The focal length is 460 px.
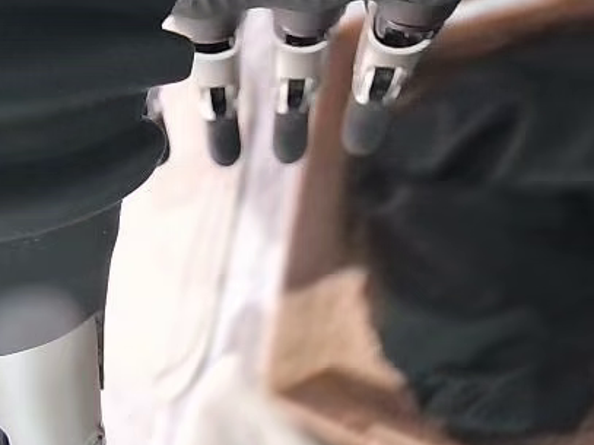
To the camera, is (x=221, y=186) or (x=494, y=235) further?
(x=221, y=186)

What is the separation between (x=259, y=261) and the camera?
0.741m

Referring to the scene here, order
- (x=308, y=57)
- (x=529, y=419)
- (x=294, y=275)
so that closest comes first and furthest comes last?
(x=308, y=57), (x=529, y=419), (x=294, y=275)

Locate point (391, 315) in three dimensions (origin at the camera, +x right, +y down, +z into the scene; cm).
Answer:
(7.6, 7.6, 38.3)

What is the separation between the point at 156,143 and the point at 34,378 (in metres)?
0.037

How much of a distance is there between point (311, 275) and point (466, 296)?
0.483ft

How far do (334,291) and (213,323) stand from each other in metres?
0.373

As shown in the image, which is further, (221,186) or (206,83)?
(221,186)

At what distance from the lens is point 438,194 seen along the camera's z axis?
0.364 m

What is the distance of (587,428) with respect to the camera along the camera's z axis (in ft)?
1.008

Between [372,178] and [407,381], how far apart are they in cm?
17.5

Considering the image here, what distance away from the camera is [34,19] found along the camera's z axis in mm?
43

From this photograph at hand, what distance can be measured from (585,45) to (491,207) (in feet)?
0.447

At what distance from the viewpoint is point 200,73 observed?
153 millimetres

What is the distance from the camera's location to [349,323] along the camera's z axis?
0.458 meters

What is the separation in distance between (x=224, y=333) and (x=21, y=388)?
28.17 inches

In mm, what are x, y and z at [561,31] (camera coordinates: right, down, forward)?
(207, -150, 422)

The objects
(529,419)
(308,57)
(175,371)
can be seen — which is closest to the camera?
(308,57)

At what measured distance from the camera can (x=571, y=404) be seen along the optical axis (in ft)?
1.030

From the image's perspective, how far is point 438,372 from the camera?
356 mm

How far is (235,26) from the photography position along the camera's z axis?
0.457 ft

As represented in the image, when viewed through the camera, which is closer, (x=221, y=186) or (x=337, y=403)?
(x=337, y=403)

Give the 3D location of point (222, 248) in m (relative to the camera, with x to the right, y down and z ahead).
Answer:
(-0.130, 0.045, 0.795)
